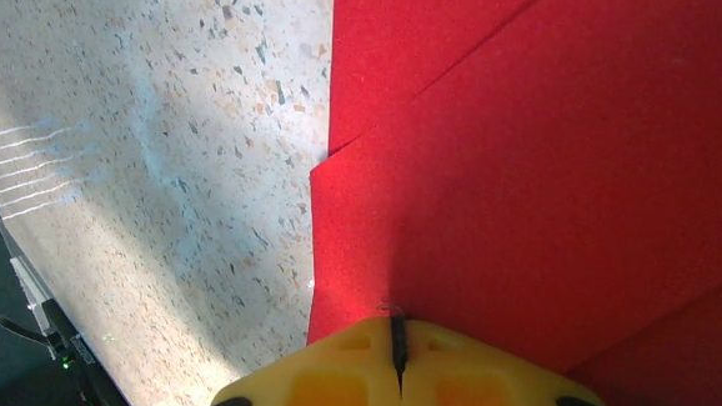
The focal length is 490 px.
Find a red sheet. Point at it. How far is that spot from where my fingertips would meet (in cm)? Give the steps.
Where the fingertips would meet: at (403, 344), depth ~ 9.3 cm
Red sheet: at (592, 173), depth ~ 5.8 cm
Forward = object depth - fingertip depth = 5.8 - 9.3 = -3.5 cm
Right of the fingertips ~ 2.2 cm
Down from the fingertips ~ -3.3 cm
Total distance = sqrt(forward**2 + right**2 + down**2) = sqrt((-3.5)**2 + 2.2**2 + (-3.3)**2) = 5.3 cm
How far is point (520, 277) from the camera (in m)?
0.070
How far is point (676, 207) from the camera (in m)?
0.053
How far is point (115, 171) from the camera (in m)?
0.190
